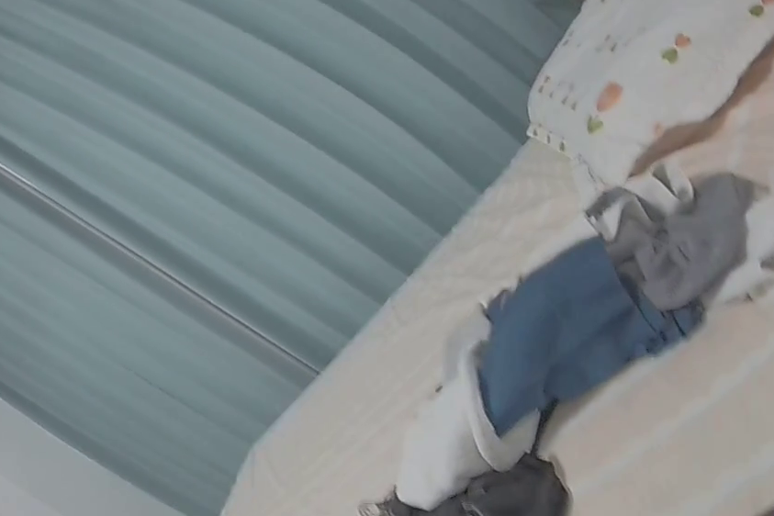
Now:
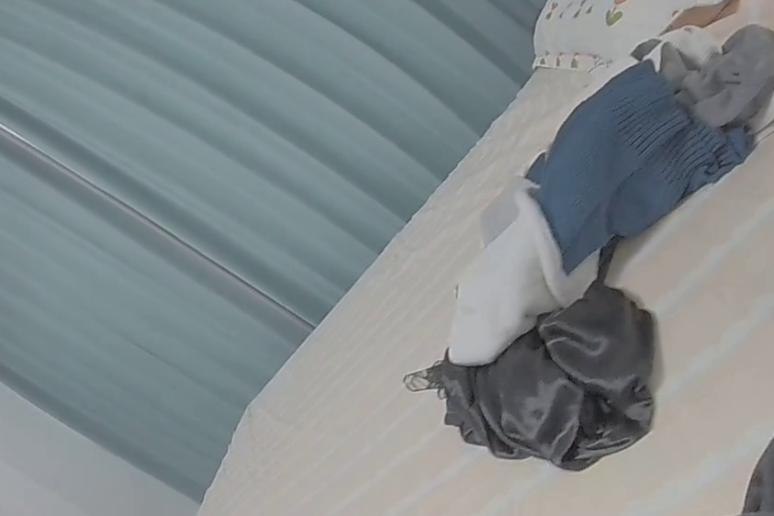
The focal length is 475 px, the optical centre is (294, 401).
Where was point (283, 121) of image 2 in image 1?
[284, 176]
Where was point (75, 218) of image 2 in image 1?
[86, 262]
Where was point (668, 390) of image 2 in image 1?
out of view
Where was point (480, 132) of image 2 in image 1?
[476, 195]
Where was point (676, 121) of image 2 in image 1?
[619, 304]
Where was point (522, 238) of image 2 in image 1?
[458, 412]
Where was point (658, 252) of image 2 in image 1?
[590, 424]
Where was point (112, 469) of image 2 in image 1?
[124, 495]
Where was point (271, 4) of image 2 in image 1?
[270, 60]
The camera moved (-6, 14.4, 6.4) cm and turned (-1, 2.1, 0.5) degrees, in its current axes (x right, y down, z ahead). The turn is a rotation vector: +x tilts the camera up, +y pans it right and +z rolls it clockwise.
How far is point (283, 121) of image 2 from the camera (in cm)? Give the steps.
In image 1: (284, 176)
Lens distortion: too large to triangulate
Estimated depth ≈ 149.2 cm
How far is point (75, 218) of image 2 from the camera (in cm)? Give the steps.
In image 1: (86, 262)
Lens distortion: too large to triangulate
Estimated depth ≈ 191.0 cm
